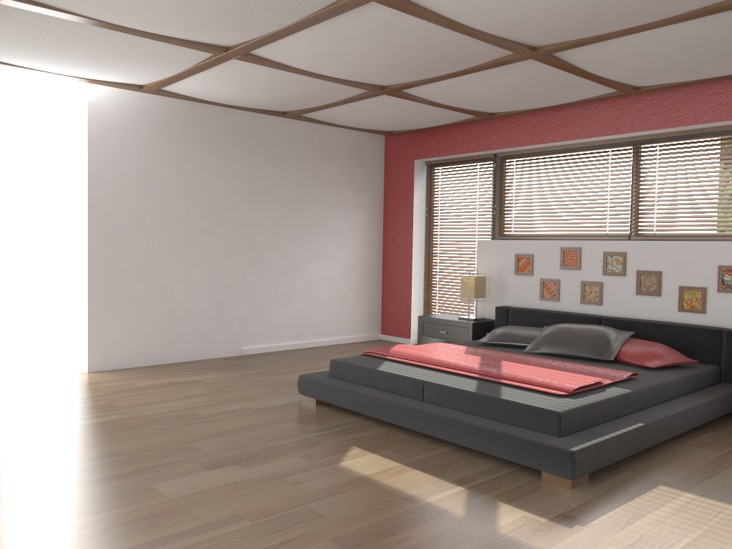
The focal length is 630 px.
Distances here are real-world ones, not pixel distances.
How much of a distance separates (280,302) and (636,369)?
3.62 m

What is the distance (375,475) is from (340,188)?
4.48 m

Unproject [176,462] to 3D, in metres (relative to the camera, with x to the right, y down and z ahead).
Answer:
(-0.96, 0.96, 3.22)

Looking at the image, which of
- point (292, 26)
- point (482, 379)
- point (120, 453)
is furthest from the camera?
point (482, 379)

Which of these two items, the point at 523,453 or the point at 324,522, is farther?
the point at 523,453

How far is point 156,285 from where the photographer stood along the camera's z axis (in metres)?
5.75

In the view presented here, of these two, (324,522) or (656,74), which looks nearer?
(324,522)

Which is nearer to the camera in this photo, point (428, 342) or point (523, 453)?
point (523, 453)

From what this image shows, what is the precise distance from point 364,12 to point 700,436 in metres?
3.17

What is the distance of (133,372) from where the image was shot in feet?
17.8

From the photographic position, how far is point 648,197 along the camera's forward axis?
5.37 metres

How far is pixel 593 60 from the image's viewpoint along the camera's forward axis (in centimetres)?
415

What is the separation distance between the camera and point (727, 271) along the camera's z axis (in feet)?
15.3

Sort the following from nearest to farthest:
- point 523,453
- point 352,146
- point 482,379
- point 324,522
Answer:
point 324,522, point 523,453, point 482,379, point 352,146

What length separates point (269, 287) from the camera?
6552 mm

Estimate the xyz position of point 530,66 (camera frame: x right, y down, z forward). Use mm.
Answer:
(1136, -1432, 4371)

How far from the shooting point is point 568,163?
5927 mm

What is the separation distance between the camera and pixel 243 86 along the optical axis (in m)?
4.89

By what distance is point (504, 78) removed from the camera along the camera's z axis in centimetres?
459

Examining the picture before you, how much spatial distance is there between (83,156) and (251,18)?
2646 mm

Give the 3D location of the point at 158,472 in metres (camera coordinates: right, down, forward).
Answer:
(-1.01, 0.96, 3.08)

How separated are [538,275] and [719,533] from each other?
11.5 feet

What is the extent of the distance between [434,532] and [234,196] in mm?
4440
